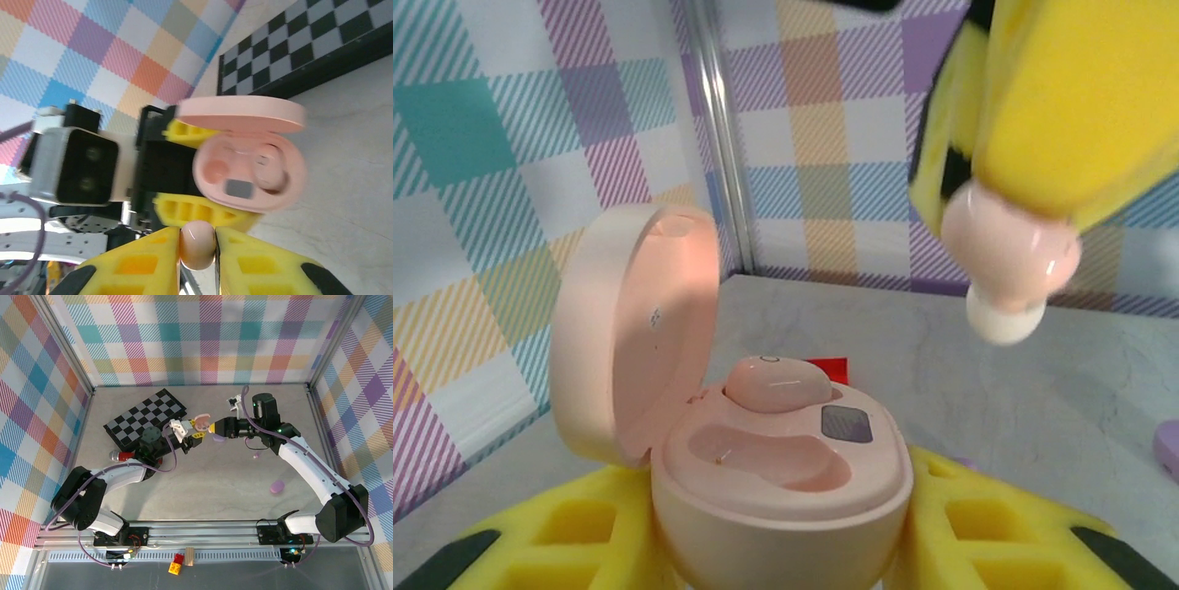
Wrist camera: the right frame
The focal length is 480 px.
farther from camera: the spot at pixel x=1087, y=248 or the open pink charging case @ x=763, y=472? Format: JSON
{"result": "spot at pixel x=1087, y=248"}

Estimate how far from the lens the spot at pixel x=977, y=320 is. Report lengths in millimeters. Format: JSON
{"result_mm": 82}

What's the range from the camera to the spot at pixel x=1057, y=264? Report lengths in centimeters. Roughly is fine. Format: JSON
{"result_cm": 7}

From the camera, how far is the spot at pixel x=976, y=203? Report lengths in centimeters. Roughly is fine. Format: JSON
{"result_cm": 7}

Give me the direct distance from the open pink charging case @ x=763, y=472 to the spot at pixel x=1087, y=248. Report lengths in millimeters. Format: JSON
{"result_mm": 672}

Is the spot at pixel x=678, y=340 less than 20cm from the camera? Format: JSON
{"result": true}

